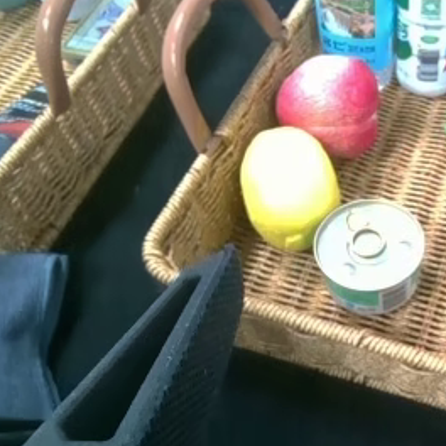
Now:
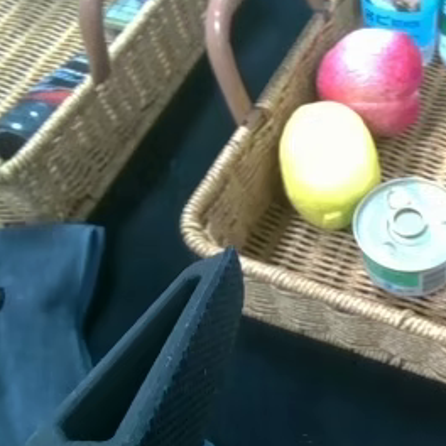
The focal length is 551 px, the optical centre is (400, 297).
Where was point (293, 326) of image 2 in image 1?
[258, 348]
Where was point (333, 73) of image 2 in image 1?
[291, 99]
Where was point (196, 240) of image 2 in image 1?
[158, 267]
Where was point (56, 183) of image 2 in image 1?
[18, 213]
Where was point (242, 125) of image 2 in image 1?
[202, 153]
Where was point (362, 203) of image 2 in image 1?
[322, 225]
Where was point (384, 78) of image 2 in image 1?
[340, 103]
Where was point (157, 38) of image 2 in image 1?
[118, 67]
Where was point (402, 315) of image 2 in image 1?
[361, 334]
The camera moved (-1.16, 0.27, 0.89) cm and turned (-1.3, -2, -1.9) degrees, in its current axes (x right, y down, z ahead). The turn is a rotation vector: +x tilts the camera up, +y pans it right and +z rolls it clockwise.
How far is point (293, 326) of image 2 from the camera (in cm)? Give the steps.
Match in image 1: (258, 348)
Lens distortion: small
With the camera's turn undone = (258, 348) rotated by (1.3, 2, 1.9) degrees = (277, 331)
Shift in x = 277 − 293 = -16 px
Pixels from centre = 277 − 400 = -123 px
Depth = (focal length × move right − pixels from centre × move ahead) ÷ shift = (551 × (-1.16) − (-123) × 0.89) ÷ (-16) = (-639.16 − (-109.47)) ÷ (-16) = -529.69 ÷ (-16) = 33.1 cm
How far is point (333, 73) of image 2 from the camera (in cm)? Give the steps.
Match in image 1: (291, 99)
Lens distortion: small
With the camera's turn undone = (291, 99) rotated by (1.3, 2, 1.9) degrees = (317, 83)
Shift in x = 317 − 333 = -16 px
Pixels from centre = 317 − 400 = -83 px
Depth = (focal length × move right − pixels from centre × move ahead) ÷ shift = (551 × (-1.16) − (-83) × 0.89) ÷ (-16) = (-639.16 − (-73.87)) ÷ (-16) = -565.29 ÷ (-16) = 35.3 cm
